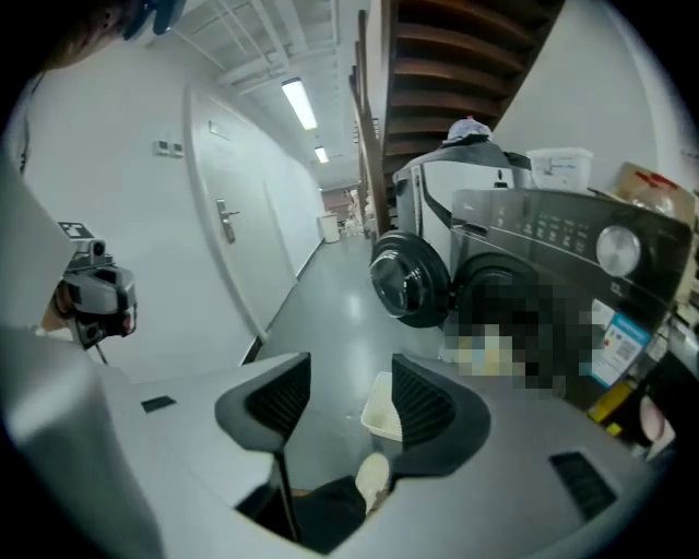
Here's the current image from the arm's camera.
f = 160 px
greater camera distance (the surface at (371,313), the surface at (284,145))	The surface at (284,145).
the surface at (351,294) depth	1.73m.
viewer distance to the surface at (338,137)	3.11m.
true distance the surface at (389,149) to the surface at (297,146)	3.01m.
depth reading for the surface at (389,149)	1.43m.
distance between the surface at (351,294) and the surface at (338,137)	3.68m.
